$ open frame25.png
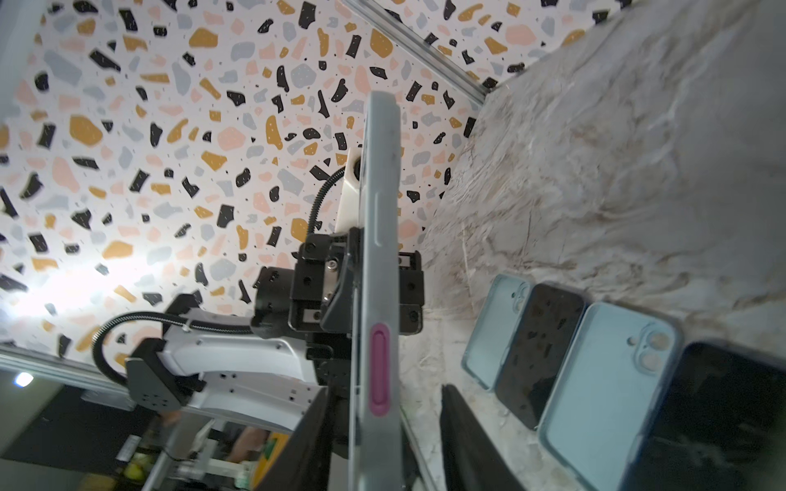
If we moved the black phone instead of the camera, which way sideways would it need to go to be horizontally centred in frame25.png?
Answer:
Left.
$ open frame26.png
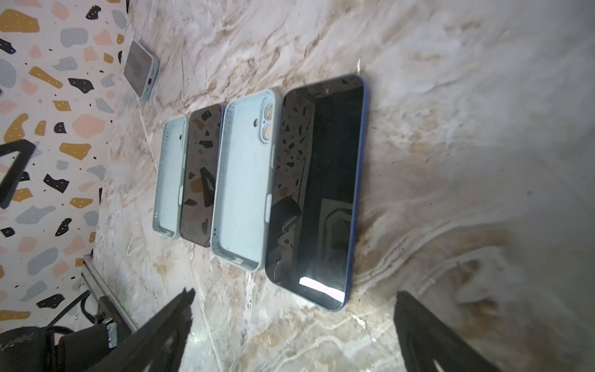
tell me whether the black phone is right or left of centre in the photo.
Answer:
Left.
